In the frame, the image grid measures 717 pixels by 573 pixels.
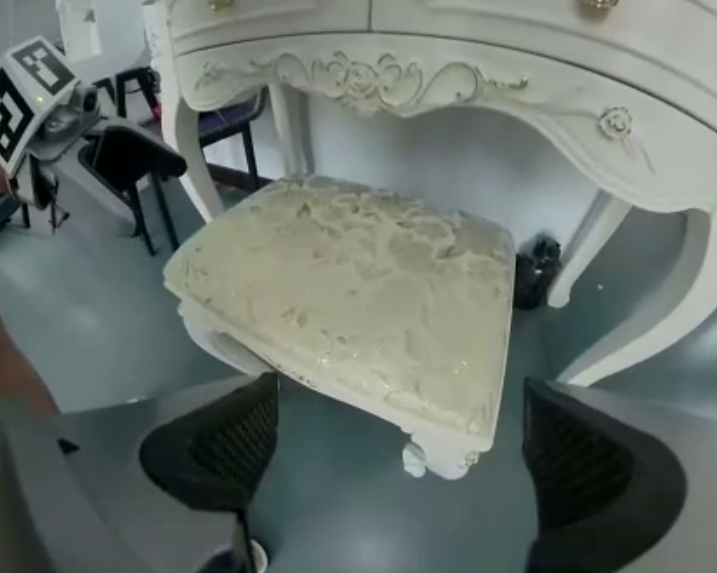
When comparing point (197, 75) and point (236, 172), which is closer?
point (197, 75)

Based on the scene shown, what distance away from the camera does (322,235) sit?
0.266 m

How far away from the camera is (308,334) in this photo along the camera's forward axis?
20.3 centimetres

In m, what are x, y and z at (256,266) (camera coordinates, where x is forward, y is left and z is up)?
(0.247, 0.099, 0.018)

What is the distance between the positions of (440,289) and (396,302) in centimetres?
4.2

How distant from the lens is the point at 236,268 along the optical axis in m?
0.248

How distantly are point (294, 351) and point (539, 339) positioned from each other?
736 mm

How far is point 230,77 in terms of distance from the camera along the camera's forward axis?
287 mm

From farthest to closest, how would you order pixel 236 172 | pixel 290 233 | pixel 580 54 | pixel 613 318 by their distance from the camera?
1. pixel 236 172
2. pixel 613 318
3. pixel 290 233
4. pixel 580 54

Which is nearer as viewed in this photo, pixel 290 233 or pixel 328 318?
pixel 328 318

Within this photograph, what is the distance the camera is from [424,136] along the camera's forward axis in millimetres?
606

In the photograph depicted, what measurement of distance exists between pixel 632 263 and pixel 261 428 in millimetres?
1250

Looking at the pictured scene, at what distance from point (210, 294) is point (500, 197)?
70.1cm

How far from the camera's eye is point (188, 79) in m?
0.313

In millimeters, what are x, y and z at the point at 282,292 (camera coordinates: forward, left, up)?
(226, 66, -6)

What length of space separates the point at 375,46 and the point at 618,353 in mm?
528

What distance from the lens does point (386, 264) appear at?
238 millimetres

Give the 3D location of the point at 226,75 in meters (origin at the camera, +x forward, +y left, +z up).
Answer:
(0.287, 0.200, 0.292)

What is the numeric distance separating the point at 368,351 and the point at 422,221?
16.3 centimetres

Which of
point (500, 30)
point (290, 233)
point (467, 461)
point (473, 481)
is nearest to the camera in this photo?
point (500, 30)

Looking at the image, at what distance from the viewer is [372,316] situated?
206 mm

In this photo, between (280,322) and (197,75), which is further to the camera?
(197,75)

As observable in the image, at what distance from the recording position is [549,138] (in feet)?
0.566
